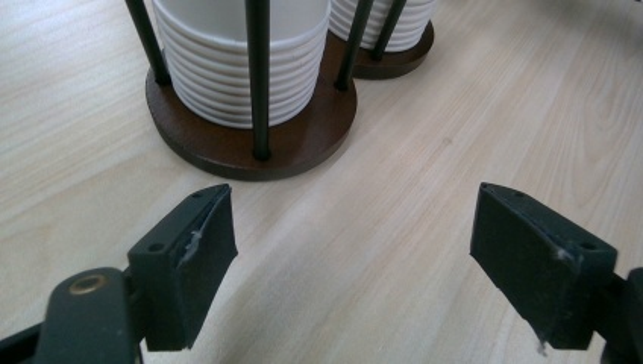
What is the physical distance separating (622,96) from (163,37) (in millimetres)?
331

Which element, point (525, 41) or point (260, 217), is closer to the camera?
point (260, 217)

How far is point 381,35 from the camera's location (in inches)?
7.41

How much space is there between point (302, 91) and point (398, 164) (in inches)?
2.51

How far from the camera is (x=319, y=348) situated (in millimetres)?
123

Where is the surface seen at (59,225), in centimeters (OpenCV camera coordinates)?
(-10.2, 1.7, 12.7)

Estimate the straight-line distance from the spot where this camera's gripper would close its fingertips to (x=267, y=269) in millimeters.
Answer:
47

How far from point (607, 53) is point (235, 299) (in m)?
0.37

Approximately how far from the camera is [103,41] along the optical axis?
7.17 inches

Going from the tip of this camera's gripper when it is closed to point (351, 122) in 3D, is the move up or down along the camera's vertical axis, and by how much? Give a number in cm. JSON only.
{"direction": "up", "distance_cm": 3.9}

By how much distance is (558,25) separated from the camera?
0.30 metres

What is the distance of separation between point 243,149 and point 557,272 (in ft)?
0.41

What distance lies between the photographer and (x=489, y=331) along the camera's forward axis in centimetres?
13.9

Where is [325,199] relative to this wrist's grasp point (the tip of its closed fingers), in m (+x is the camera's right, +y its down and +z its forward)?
(-0.008, 0.001, 0.043)

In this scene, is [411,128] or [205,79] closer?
[205,79]

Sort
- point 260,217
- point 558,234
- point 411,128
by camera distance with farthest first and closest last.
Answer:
point 411,128 → point 260,217 → point 558,234

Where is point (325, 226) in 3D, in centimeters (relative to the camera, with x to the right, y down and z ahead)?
(0.2, 2.0, 14.9)

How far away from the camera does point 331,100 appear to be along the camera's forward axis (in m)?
0.18

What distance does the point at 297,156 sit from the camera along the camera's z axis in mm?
154

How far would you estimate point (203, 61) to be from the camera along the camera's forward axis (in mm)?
125

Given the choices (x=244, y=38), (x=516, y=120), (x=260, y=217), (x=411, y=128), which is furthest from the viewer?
(x=516, y=120)

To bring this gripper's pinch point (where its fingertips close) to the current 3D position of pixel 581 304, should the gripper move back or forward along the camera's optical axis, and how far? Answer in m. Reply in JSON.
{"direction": "back", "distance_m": 0.049}

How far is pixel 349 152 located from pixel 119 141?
111mm

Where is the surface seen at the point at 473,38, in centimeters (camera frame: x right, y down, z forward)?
(12.1, -11.4, 26.0)

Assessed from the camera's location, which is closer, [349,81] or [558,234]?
[558,234]

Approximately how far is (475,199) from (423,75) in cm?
9.5

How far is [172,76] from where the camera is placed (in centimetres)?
14.8
